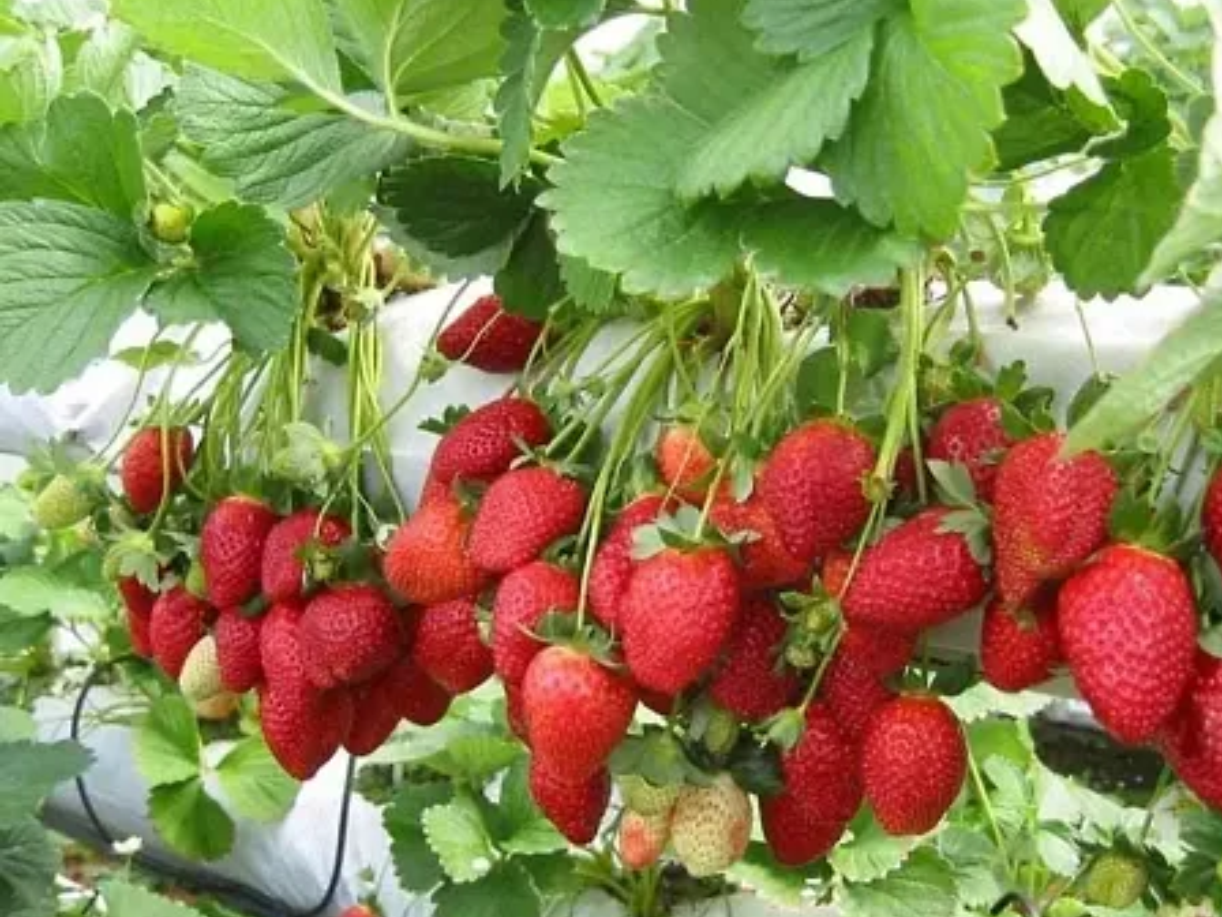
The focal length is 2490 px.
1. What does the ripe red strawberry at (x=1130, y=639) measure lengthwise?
I'd guess 0.048 m.
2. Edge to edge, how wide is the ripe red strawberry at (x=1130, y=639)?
About 0.033 m, judging by the image.
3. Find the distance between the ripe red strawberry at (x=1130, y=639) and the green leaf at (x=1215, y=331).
Estimated: 0.109 m.
